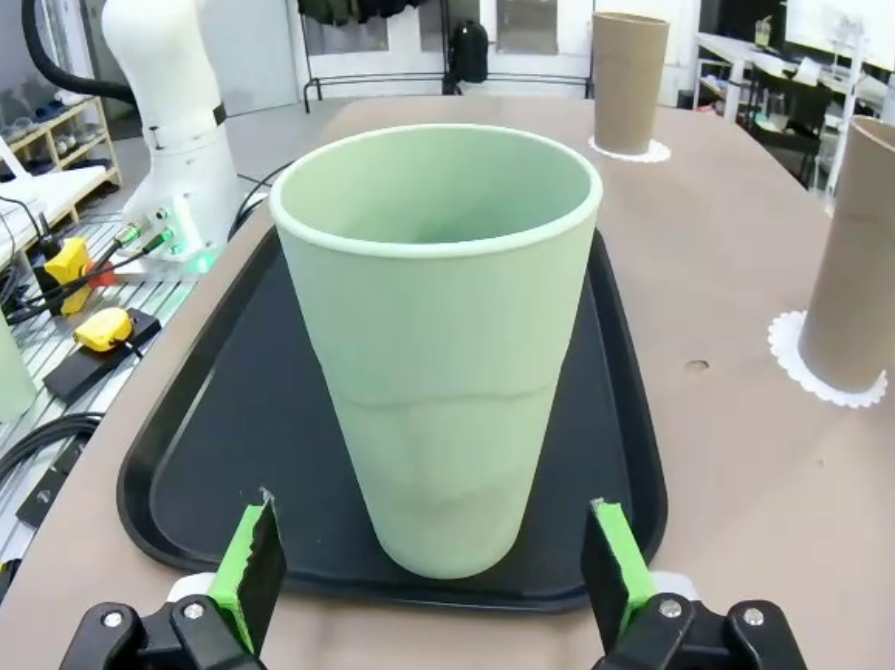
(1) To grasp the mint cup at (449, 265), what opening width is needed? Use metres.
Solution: It measures about 0.07 m.
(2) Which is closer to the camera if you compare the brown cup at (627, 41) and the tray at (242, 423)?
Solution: The tray is in front.
